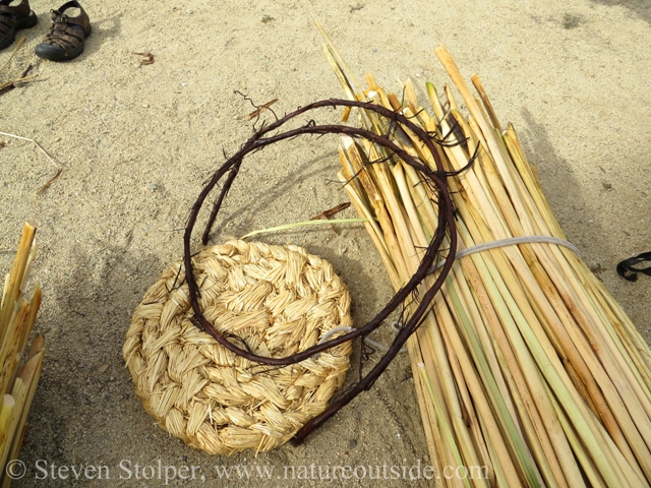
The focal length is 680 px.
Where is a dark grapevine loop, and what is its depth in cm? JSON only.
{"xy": [397, 300], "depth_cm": 103.3}
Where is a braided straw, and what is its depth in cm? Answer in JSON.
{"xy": [265, 325], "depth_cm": 124.5}
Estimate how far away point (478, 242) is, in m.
1.166
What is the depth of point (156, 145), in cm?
165.4
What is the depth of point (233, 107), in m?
1.766
